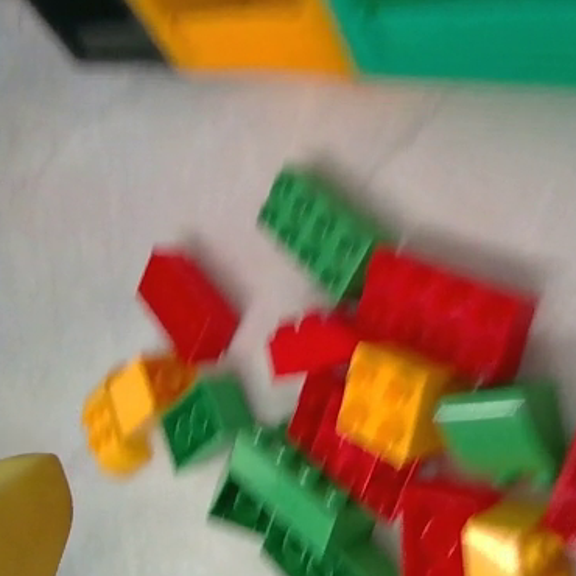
TCP lateral offset to the green brick at pixel 502,432 (cm): right by 4.3
the green brick at pixel 502,432 approach-axis distance ahead of gripper (cm): 8.4
